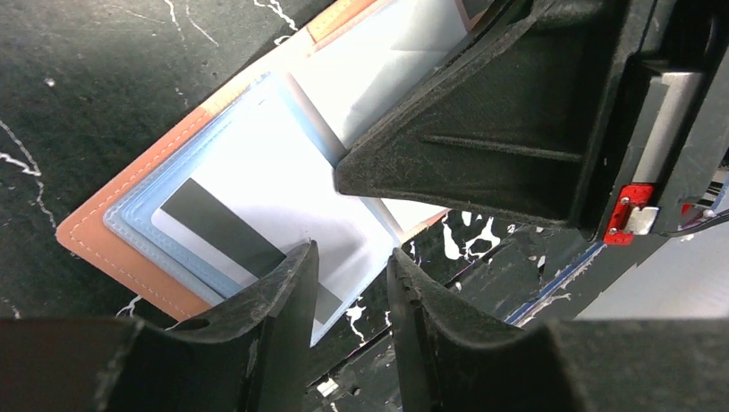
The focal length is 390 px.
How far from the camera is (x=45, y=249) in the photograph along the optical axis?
11.5cm

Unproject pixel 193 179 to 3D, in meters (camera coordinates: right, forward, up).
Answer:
(-0.057, 0.126, 0.009)

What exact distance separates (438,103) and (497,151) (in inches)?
1.01

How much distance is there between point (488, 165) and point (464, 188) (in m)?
0.011

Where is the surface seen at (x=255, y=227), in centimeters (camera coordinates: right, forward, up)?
(-4.0, 14.2, -0.8)

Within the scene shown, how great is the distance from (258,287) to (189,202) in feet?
0.157

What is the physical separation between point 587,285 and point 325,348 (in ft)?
0.756

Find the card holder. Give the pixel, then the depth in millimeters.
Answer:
(94, 235), 117 millimeters

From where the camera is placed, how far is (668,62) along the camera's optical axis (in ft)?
0.321

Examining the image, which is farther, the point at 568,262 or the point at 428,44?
the point at 568,262

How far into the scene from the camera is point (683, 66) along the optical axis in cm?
9.6

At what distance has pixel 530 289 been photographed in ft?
0.891

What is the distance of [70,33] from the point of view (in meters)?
0.102

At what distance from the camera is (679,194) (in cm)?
10.5

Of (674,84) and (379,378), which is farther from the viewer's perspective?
(379,378)

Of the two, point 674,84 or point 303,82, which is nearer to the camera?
point 674,84

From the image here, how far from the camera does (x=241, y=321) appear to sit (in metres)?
0.077

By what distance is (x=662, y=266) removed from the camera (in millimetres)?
380
